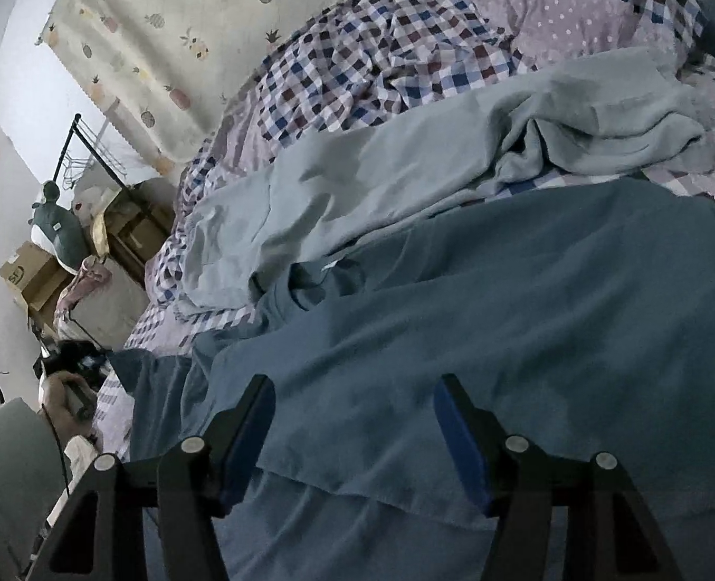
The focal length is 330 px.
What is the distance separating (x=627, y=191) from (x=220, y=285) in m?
0.52

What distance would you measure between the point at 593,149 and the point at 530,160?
0.07 meters

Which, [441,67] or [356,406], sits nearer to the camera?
[356,406]

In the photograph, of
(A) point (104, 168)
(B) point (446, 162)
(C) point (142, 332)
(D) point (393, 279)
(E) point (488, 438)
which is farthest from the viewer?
(A) point (104, 168)

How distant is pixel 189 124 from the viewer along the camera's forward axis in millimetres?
1124

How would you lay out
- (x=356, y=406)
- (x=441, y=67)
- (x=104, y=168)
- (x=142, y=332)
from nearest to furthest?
(x=356, y=406) < (x=441, y=67) < (x=142, y=332) < (x=104, y=168)

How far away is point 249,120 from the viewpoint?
0.70 metres

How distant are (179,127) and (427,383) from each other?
148.2 cm

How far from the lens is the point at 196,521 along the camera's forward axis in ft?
0.15

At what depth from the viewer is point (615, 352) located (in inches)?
4.46

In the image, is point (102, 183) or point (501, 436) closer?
point (501, 436)

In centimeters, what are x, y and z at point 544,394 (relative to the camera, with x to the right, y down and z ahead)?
(8.4, 4.6, 12.4)

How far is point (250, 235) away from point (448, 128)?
1.189 ft

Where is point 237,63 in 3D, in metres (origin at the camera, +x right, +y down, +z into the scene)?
(-0.449, -0.853, 0.941)

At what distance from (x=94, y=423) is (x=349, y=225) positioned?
73.7cm

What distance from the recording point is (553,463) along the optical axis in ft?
0.22

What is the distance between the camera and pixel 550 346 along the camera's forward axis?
0.14m

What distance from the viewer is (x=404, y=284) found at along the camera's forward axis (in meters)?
0.23

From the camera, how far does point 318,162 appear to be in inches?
17.02

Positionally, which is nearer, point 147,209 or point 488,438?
point 488,438

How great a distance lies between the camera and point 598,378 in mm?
112

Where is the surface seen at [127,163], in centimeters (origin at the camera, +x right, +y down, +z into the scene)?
(-114.2, -64.0, 123.0)

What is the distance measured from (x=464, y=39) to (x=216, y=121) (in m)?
1.05
